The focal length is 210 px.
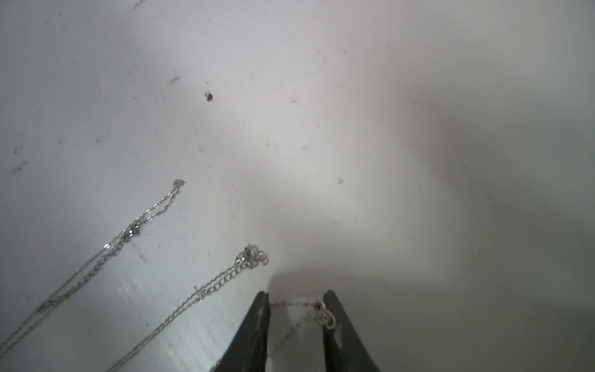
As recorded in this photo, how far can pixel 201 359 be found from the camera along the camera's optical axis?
0.095 m

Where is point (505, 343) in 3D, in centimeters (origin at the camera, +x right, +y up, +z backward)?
(9.5, -6.8, -9.4)

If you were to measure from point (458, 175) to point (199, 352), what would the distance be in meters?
0.152

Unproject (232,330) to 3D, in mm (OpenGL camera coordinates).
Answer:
(-29, -64, -97)

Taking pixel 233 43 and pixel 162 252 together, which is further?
pixel 233 43

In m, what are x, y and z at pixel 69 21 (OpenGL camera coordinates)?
(-0.148, 0.099, -0.136)

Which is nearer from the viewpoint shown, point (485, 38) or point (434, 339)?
point (434, 339)

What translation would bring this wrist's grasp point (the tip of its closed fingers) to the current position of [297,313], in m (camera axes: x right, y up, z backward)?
(0.000, -0.006, -0.003)

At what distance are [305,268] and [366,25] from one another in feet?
0.463

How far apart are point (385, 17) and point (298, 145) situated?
0.324ft

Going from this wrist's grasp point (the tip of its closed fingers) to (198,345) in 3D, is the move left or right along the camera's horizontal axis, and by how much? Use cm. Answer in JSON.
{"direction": "left", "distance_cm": 4.5}

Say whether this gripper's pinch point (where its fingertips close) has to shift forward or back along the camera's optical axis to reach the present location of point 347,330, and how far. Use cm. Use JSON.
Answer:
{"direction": "back", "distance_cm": 2.5}

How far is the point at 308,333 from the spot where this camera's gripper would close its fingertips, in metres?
0.015

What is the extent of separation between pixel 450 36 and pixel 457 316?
0.485 ft

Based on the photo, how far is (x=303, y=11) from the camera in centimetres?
13.5

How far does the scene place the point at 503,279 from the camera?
10.0 cm

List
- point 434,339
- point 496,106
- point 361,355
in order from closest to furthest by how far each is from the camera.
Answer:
point 361,355, point 434,339, point 496,106

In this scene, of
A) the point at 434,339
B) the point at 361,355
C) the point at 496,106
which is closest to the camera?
the point at 361,355

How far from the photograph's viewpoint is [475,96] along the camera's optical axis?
12.1 centimetres

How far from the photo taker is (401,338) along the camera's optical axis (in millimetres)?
95

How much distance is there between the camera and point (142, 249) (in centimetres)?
10.5

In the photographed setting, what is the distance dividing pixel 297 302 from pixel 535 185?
0.135 meters

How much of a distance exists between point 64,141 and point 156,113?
5.3 cm

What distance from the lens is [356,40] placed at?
13.0 cm

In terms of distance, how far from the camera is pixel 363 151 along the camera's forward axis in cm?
11.5

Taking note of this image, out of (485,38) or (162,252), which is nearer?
(162,252)

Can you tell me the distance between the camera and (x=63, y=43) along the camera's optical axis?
0.132m
